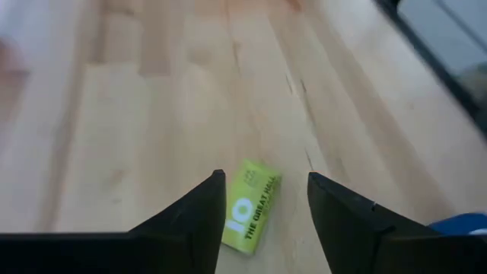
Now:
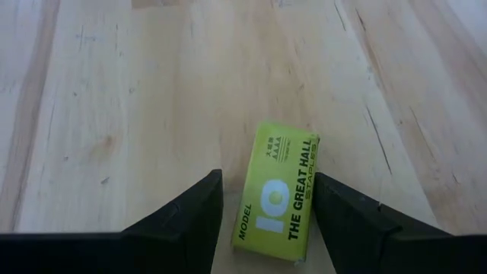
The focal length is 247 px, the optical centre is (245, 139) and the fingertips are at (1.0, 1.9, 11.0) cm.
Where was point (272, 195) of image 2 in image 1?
[240, 208]
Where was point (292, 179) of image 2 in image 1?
[256, 200]
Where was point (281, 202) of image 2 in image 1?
[245, 213]
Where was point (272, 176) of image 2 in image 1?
[243, 195]
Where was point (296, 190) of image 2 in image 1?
[257, 207]
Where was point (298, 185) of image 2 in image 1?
[259, 204]
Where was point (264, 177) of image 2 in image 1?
[238, 195]
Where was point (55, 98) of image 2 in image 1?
[80, 142]
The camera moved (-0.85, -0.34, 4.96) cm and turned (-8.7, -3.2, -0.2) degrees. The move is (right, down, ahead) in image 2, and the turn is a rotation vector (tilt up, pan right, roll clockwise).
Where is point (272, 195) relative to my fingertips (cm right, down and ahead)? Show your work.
Same point in image 1: (240, 208)
Lens distortion: small
With the camera's turn undone = (240, 208) rotated by (8.7, 3.2, 0.2) degrees = (254, 169)
Disparity in y = 169 - 195 = -26 px
Pixels from centre = 169 - 139 = 30 px
Depth = (focal length * move down - pixels from centre * move ahead) / disparity = (247 * (-0.34) - 30 * 4.96) / (-26) = (-83.98 - 148.8) / (-26) = -232.78 / (-26) = 9.0 cm
Right of the camera = (x - centre x) * depth / focal length = (272 - 245) * 9.0 / 247 = 1.0 cm
Down from the camera = (y - centre y) * depth / focal length = (195 - 139) * 9.0 / 247 = 2.0 cm
Offset = (right, down, depth) - fingertips = (1.0, 2.0, 9.0) - (1.0, 1.9, 11.0) = (0.0, 0.1, -2.0) cm
Would closing now pinch that exact spot? yes
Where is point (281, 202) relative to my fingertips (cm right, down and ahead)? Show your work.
Same point in image 1: (245, 213)
Lens distortion: small
With the camera's turn undone = (245, 213) rotated by (8.7, 3.2, 0.2) degrees = (258, 174)
Disparity in y = 174 - 202 = -28 px
Pixels from centre = 174 - 139 = 35 px
Depth = (focal length * move down - pixels from centre * move ahead) / disparity = (247 * (-0.34) - 35 * 4.96) / (-28) = (-83.98 - 173.6) / (-28) = -257.58 / (-28) = 9.2 cm
Right of the camera = (x - centre x) * depth / focal length = (281 - 245) * 9.2 / 247 = 1.3 cm
Down from the camera = (y - centre y) * depth / focal length = (202 - 139) * 9.2 / 247 = 2.3 cm
Offset = (right, down, depth) - fingertips = (1.3, 2.3, 9.2) - (1.0, 1.9, 11.0) = (0.3, 0.4, -1.8) cm
Would closing now pinch that exact spot? yes
